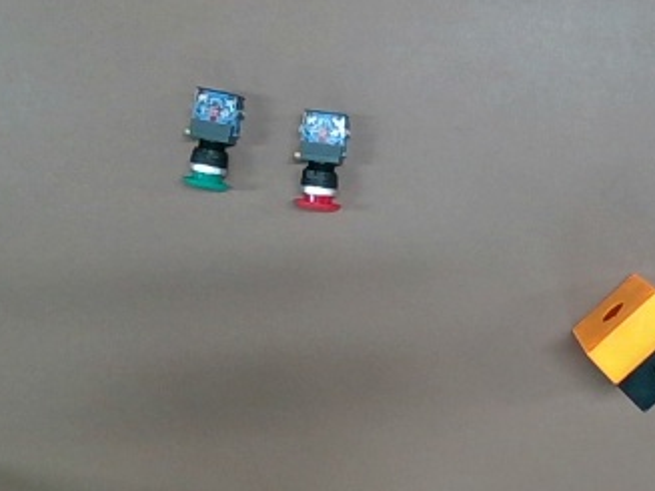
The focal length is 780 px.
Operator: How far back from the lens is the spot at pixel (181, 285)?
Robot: 68.2 cm
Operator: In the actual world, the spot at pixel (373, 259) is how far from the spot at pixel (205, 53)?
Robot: 21.8 cm
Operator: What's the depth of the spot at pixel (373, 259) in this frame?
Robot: 65.5 cm
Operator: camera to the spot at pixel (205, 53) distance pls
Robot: 64.9 cm
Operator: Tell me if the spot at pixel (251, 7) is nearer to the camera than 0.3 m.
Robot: No
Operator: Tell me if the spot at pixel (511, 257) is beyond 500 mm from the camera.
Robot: Yes
